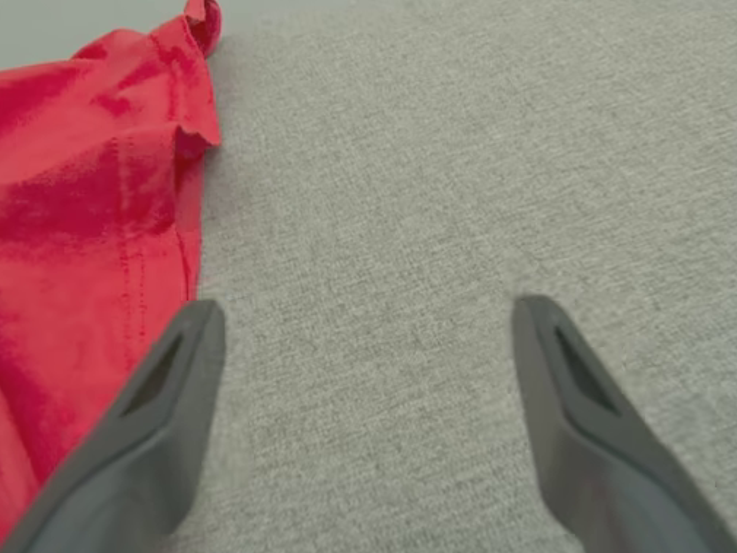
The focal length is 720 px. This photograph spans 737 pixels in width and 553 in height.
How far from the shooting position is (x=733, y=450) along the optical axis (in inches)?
6.11

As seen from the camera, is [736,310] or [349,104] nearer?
[736,310]

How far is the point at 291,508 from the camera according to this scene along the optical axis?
162 mm

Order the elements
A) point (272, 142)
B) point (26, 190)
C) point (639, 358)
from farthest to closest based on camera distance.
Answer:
point (272, 142), point (26, 190), point (639, 358)

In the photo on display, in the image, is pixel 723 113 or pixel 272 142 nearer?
pixel 723 113

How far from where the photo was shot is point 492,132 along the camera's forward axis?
9.81 inches

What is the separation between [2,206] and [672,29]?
0.25 meters

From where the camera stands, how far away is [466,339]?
0.19 meters

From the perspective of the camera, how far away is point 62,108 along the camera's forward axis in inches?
12.26

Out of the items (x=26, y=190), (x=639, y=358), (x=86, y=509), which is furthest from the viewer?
(x=26, y=190)

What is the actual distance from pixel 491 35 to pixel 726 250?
0.15 metres

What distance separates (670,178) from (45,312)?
186 mm

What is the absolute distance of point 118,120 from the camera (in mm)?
295

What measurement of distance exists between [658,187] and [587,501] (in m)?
0.15

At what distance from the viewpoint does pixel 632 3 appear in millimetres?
304

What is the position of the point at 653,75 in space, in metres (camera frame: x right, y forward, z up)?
(0.102, 0.260, 0.072)

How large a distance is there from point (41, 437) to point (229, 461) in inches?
1.92

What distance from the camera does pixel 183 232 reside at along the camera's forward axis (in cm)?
22.7

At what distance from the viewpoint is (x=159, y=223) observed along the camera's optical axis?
0.736ft

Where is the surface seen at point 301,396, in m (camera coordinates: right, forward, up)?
(-0.017, 0.182, -0.030)

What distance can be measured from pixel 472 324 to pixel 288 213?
77 mm

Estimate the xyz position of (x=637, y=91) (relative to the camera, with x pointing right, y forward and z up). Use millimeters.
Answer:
(94, 254, 65)
